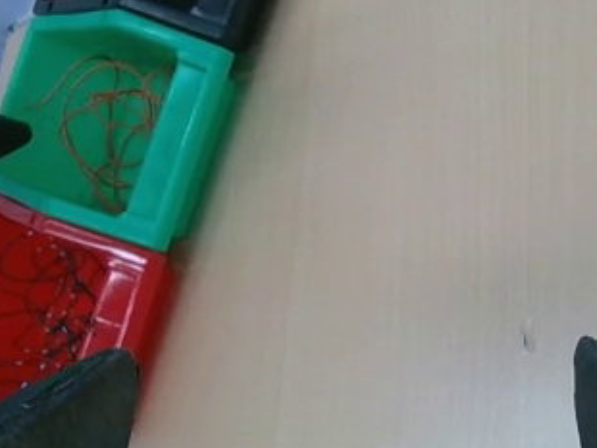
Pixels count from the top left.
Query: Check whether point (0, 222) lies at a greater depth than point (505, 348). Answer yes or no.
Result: Yes.
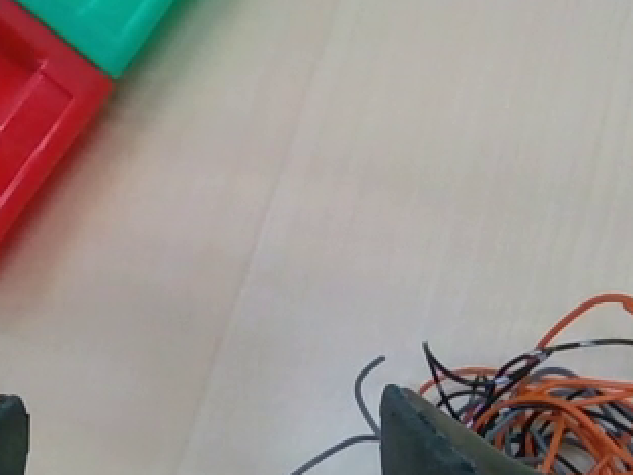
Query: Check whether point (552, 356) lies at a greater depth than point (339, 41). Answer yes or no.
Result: No.
